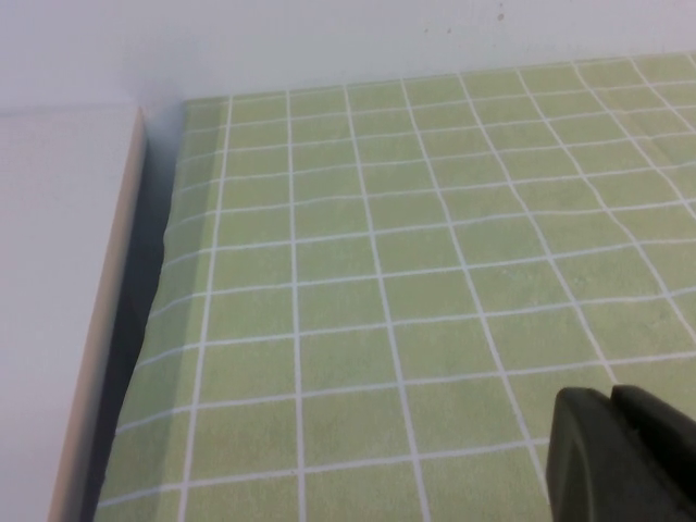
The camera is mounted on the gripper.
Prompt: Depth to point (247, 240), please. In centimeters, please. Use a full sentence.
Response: Relative to the camera, point (247, 240) sits at a depth of 41.6 centimeters.

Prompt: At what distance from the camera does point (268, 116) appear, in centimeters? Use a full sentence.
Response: The distance between the lens and point (268, 116) is 54.5 centimeters.

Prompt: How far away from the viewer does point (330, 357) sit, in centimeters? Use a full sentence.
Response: From the lens, point (330, 357) is about 33.6 centimeters away.

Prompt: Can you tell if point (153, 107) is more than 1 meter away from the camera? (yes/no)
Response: No

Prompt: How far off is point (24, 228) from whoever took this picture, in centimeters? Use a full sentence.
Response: Point (24, 228) sits 43.8 centimeters from the camera.

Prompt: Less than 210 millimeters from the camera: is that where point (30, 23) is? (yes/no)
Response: No

